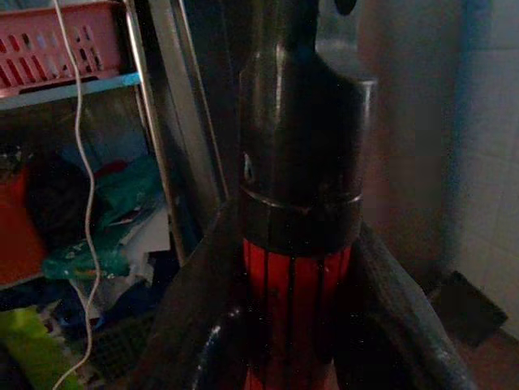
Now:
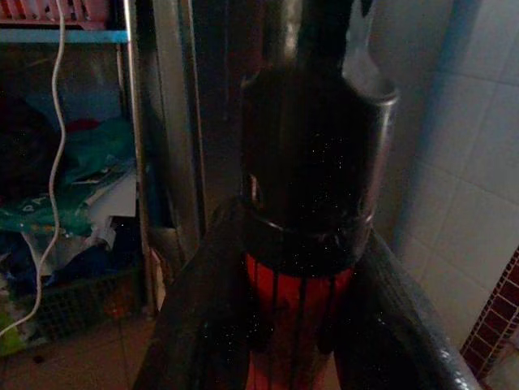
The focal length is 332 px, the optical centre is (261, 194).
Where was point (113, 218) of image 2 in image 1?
[149, 254]
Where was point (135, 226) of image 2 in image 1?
[172, 259]
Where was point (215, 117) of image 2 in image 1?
[230, 139]
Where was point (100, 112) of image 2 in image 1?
[129, 153]
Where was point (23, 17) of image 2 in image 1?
[45, 79]
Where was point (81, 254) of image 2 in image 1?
[126, 293]
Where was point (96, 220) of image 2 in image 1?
[134, 258]
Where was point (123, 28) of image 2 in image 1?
[135, 70]
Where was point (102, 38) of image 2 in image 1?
[117, 83]
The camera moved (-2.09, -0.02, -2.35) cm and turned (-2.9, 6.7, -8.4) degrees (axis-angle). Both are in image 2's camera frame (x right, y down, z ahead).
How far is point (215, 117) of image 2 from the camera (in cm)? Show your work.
In image 1: (230, 139)
Lens distortion: small
With the camera's turn undone = (230, 139) rotated by (2.9, -6.7, 8.4) degrees = (200, 114)
Shift in x = 200 - 215 = -15 px
Pixels from centre = 200 - 261 = -61 px
Depth = (focal length * move right - pixels from centre * move ahead) / shift = (332 * (-2.09) - (-61) * (-2.35)) / (-15) = (-693.88 - 143.35) / (-15) = -837.23 / (-15) = 55.8 cm
